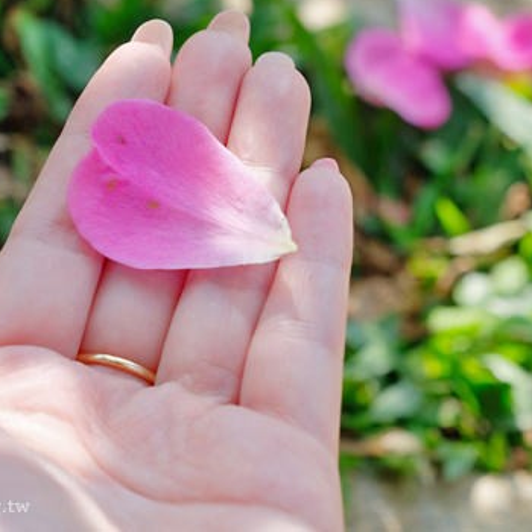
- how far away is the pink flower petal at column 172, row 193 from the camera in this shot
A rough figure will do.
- 42cm
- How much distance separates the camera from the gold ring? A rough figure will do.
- 39cm
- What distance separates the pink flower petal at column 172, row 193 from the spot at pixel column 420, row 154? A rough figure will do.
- 20cm
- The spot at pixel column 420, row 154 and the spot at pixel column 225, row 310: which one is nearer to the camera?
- the spot at pixel column 225, row 310
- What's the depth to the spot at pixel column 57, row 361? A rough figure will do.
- 38cm
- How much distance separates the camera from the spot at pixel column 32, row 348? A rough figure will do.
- 38cm
